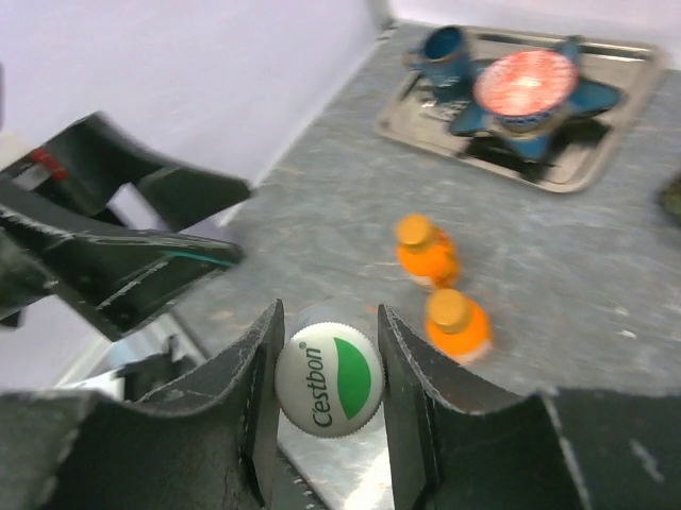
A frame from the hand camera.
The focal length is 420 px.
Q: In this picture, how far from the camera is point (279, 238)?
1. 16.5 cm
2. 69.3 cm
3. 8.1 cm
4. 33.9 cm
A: 2
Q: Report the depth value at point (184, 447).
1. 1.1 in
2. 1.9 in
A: 2
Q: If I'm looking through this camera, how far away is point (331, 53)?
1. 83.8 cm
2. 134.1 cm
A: 1
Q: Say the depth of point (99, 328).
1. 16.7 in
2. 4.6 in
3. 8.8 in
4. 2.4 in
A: 3
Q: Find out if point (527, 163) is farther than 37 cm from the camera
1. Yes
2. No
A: 1
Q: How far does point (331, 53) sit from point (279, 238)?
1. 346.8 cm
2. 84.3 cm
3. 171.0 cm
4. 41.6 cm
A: 4
